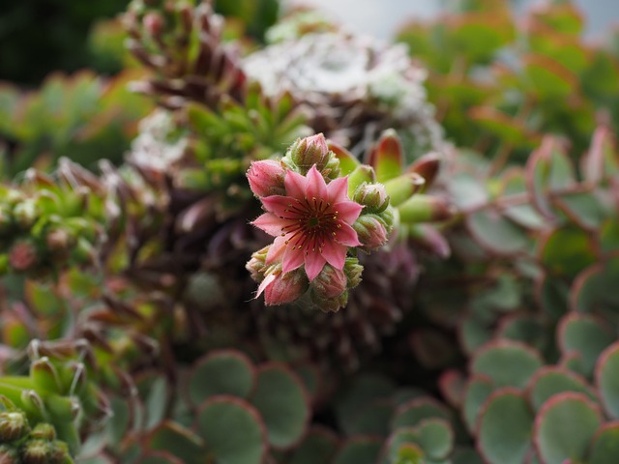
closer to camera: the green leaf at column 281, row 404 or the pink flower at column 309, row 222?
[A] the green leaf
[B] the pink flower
[B] the pink flower
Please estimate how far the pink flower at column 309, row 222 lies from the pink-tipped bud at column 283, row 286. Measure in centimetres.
1.6 cm
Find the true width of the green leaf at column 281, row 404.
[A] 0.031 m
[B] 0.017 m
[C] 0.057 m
[B] 0.017 m
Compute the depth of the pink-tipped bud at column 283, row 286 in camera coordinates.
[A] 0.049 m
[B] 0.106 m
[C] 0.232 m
[C] 0.232 m
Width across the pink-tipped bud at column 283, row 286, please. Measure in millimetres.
7 mm
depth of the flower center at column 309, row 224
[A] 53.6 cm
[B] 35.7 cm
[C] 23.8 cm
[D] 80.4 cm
[C] 23.8 cm
